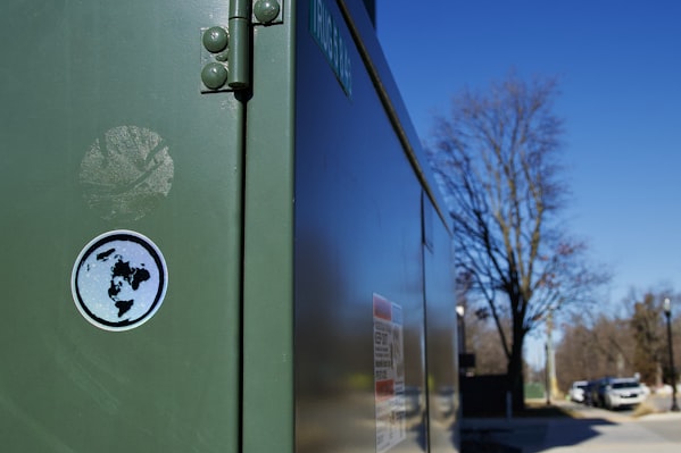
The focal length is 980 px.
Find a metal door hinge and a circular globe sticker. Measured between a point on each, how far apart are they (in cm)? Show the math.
Metal door hinge: at (240, 17), depth ~ 72.0 cm
Circular globe sticker: at (119, 280), depth ~ 71.4 cm
Difference across the image ~ 21.3 cm
Depth difference = 72.0 - 71.4 = 0.6 cm
Total distance = sqrt(difference across the image**2 + depth difference**2) = sqrt(21.3**2 + 0.6**2) = 21.3 cm
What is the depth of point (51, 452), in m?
0.701
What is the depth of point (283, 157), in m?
0.714
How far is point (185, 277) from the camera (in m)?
0.706
